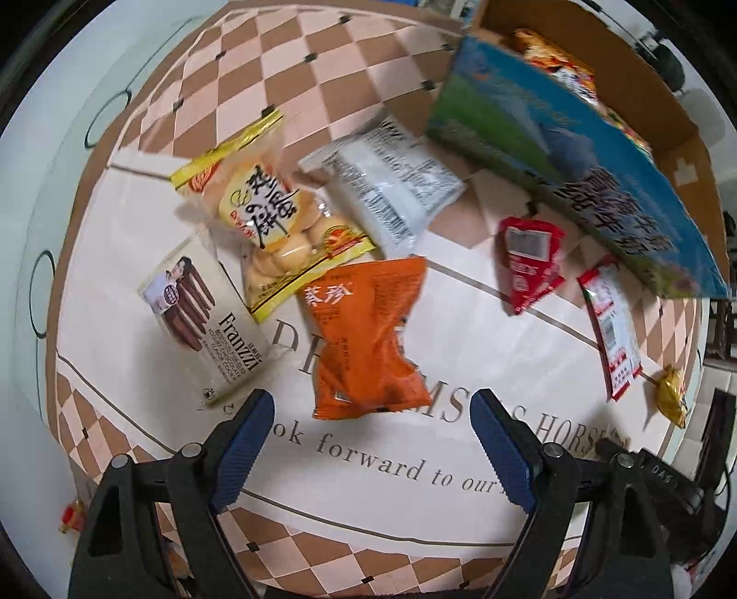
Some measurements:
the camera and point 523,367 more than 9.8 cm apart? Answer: yes
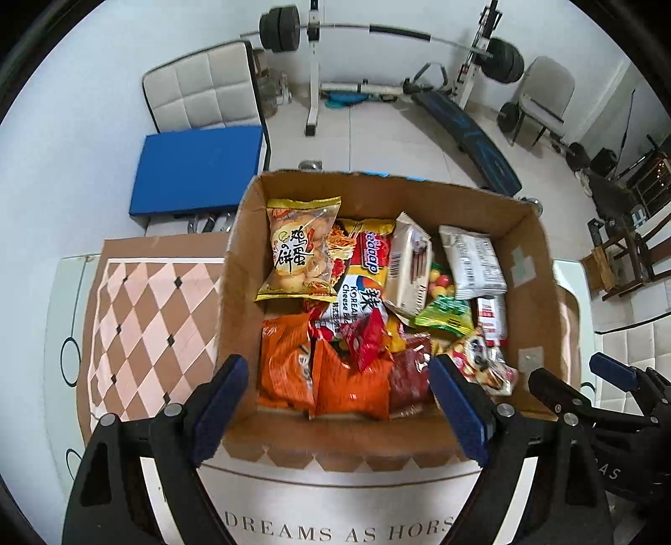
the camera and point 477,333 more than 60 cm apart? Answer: no
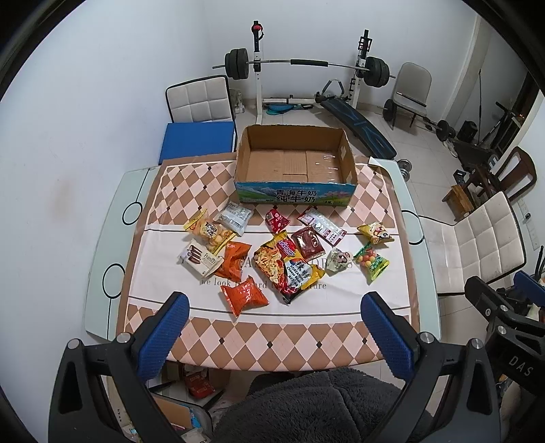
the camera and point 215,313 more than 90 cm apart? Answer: no
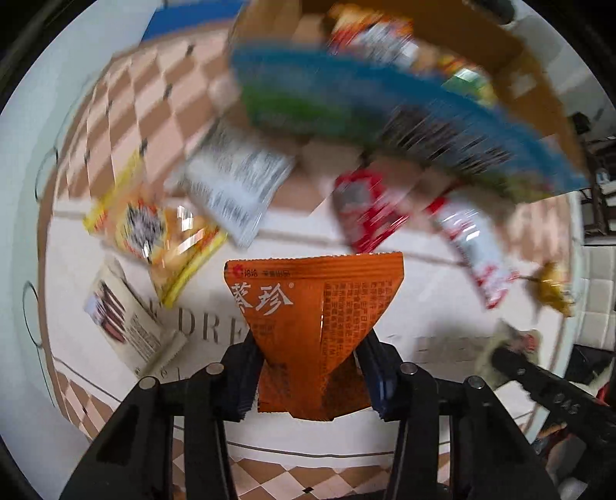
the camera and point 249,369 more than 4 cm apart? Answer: yes
